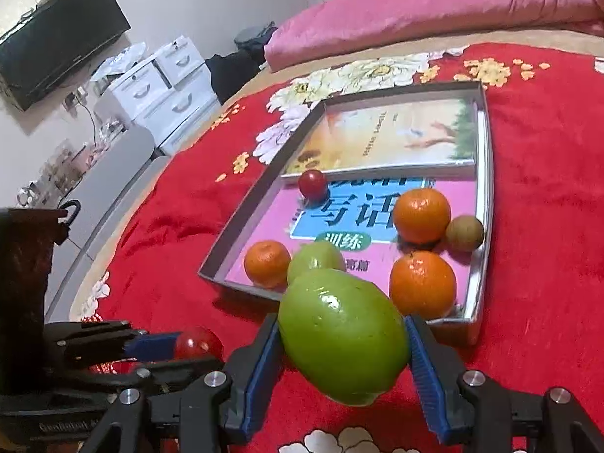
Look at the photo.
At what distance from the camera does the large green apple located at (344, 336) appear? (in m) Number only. 0.091
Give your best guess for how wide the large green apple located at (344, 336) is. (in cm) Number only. 5.1
